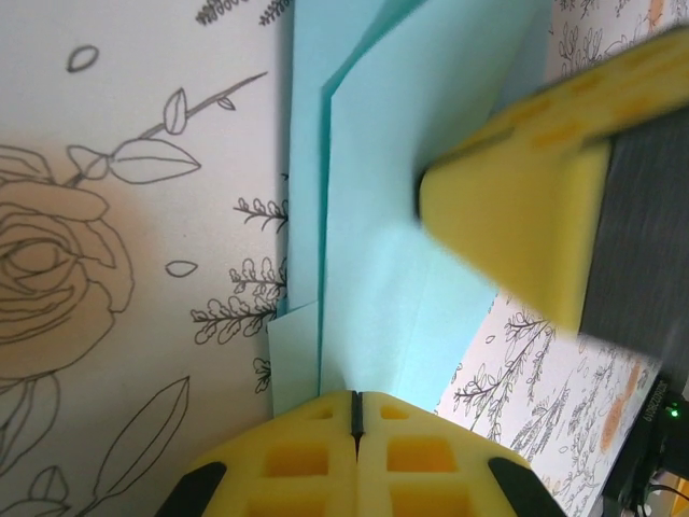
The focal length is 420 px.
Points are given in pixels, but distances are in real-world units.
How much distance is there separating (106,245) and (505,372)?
137 mm

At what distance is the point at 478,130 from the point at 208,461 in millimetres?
93

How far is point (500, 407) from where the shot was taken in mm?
153

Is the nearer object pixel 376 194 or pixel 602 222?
pixel 602 222

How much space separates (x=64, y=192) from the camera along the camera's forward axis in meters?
0.052

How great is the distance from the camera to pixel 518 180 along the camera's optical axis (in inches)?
2.76

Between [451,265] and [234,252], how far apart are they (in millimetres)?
64

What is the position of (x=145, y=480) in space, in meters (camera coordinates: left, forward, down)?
(0.033, 0.067, 0.036)

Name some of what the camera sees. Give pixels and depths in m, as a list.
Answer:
- teal paper (388, 237): 0.092 m
- floral table (118, 162): 0.056 m

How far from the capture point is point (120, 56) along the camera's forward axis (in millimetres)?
54

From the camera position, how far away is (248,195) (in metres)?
0.070

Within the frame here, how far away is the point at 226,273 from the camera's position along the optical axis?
2.75 inches

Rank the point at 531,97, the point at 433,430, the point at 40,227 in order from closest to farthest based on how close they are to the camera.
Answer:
the point at 40,227
the point at 433,430
the point at 531,97

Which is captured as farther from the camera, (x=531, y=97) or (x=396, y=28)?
(x=531, y=97)

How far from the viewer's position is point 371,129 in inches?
3.26

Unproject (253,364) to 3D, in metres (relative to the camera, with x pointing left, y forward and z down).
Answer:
(0.017, 0.077, 0.019)

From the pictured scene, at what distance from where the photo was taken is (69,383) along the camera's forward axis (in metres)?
0.057

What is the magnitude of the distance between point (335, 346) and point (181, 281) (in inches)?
1.42
